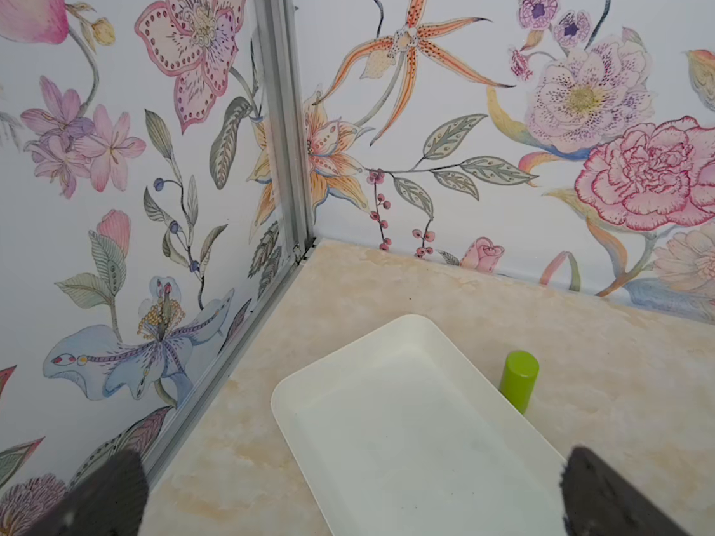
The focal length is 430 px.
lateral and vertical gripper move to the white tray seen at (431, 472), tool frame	right: 6.8 centimeters, down: 26.3 centimeters
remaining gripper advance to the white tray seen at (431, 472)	18.6 centimeters
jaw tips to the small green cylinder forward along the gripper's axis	23.2 centimeters
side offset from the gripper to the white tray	right: 6.8 centimeters
